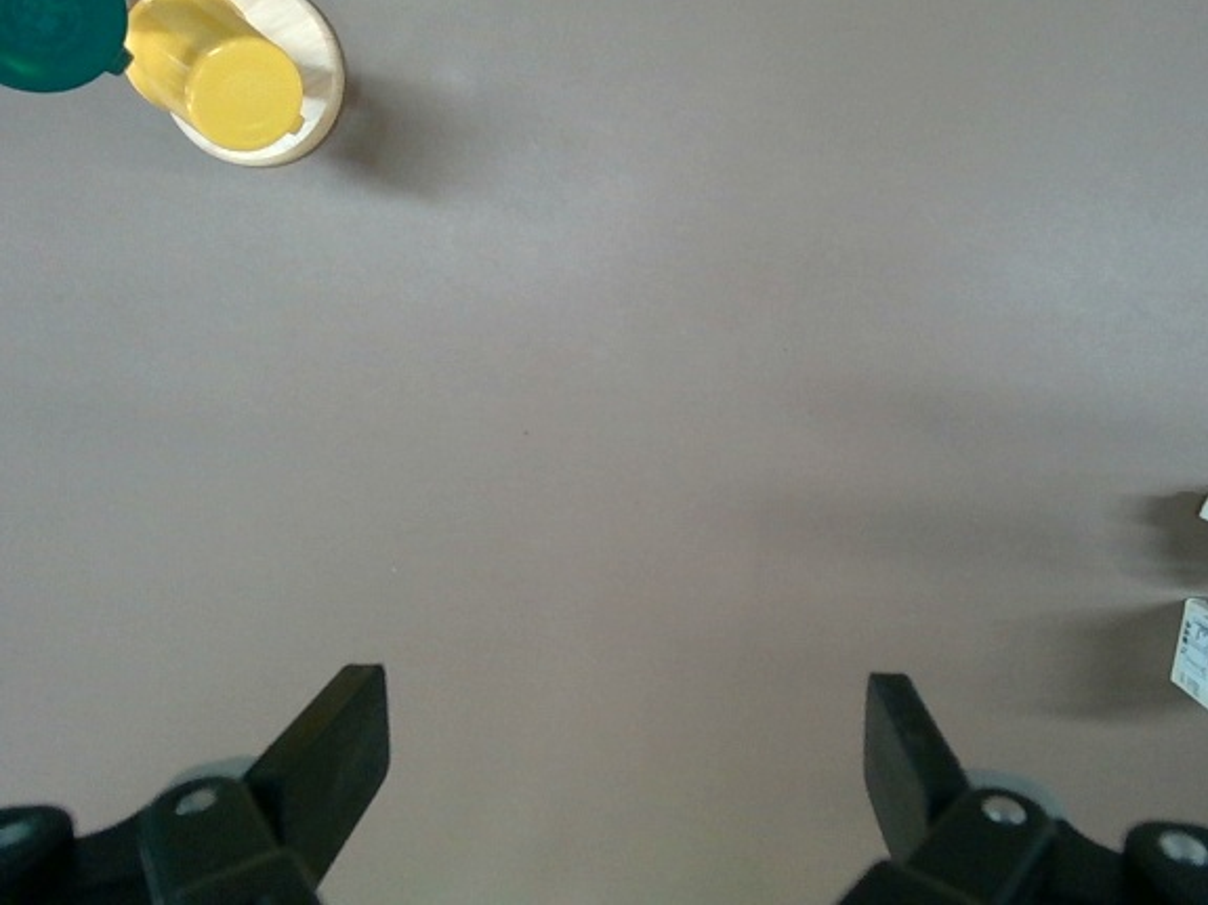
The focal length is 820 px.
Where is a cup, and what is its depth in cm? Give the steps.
Position in the image: (202, 64)
Edges: (173, 111), (253, 28)
Apparent span = √((253 − 173)² + (111 − 28)²) = 115 px
Actual span ≈ 6.4 cm
Depth = focal length × actual span / apparent span = 820 × 6.4 / 115 = 45.6 cm
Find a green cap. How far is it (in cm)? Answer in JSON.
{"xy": [64, 1], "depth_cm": 32.7}
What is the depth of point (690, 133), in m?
0.592
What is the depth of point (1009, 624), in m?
0.643
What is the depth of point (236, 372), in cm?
62.7
